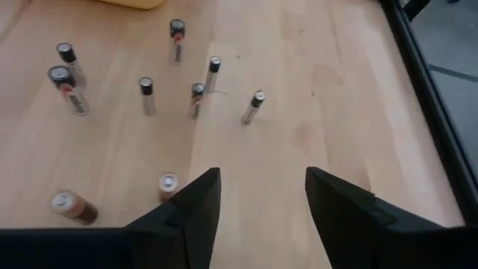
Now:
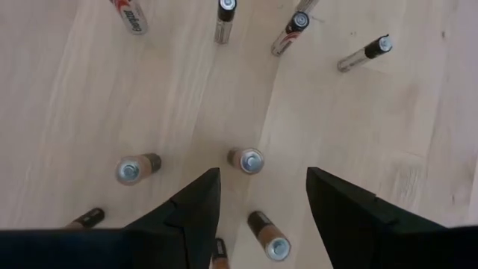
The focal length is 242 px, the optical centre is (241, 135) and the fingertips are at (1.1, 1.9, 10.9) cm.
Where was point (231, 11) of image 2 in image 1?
[149, 87]
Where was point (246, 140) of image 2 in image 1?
[175, 182]
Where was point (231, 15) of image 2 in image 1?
[151, 90]
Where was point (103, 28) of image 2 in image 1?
[51, 112]
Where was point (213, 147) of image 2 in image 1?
[146, 191]
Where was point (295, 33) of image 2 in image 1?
[197, 96]
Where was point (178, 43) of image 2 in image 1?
[115, 118]
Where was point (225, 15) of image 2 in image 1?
[146, 91]
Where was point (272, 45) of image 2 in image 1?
[188, 112]
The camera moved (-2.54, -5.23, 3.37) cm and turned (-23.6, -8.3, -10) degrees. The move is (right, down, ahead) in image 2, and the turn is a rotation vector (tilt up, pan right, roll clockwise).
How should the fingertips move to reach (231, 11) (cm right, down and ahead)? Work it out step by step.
Match in image 1: (149, 87)
Lens distortion: small
Corrected for the turn = (149, 87) rotated by (23.6, 8.3, 10) degrees = (194, -44)
Disparity in y = -44 - 11 = -55 px
Pixels from centre = -44 - 135 = -179 px
Depth = (focal length * move down - pixels from centre * move ahead) / disparity = (242 * (-5.23) - (-179) * 3.37) / (-55) = (-1265.66 - (-603.23)) / (-55) = -662.43 / (-55) = 12.0 cm
Right of the camera = (x - centre x) * depth / focal length = (231 - 241) * 12.0 / 242 = -0.5 cm
Down from the camera = (y - centre y) * depth / focal length = (11 - 135) * 12.0 / 242 = -6.1 cm
Offset = (right, down, depth) - fingertips = (-0.5, -6.1, 12.0) - (1.1, 1.9, 10.9) = (-1.6, -8.0, 1.1) cm
If I closed now, would that point be between the fingertips? no
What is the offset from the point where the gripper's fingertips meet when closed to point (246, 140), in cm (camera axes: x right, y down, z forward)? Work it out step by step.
Match in image 1: (175, 182)
Lens distortion: small
Corrected for the turn = (175, 182) rotated by (23.6, 8.3, 10) degrees = (213, 72)
Disparity in y = 72 - 140 = -68 px
Pixels from centre = 72 - 135 = -63 px
Depth = (focal length * move down - pixels from centre * move ahead) / disparity = (242 * (-5.23) - (-63) * 3.37) / (-68) = (-1265.66 - (-212.31)) / (-68) = -1053.35 / (-68) = 15.5 cm
Right of the camera = (x - centre x) * depth / focal length = (246 - 241) * 15.5 / 242 = 0.3 cm
Down from the camera = (y - centre y) * depth / focal length = (140 - 135) * 15.5 / 242 = 0.3 cm
Offset = (right, down, depth) - fingertips = (0.3, 0.3, 15.5) - (1.1, 1.9, 10.9) = (-0.8, -1.6, 4.6) cm
If I closed now, would that point be between the fingertips? no
